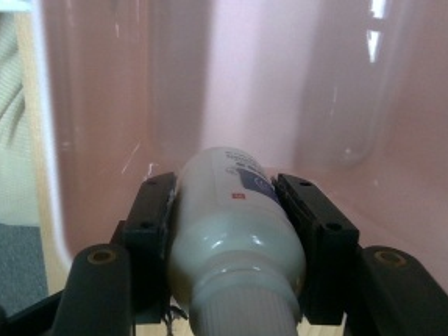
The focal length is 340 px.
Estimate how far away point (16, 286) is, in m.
1.055
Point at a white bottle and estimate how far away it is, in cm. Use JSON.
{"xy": [236, 235], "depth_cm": 7.3}
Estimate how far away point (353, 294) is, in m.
0.074
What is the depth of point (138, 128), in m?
0.205
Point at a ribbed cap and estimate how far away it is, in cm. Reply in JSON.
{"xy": [244, 332], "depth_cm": 5.8}
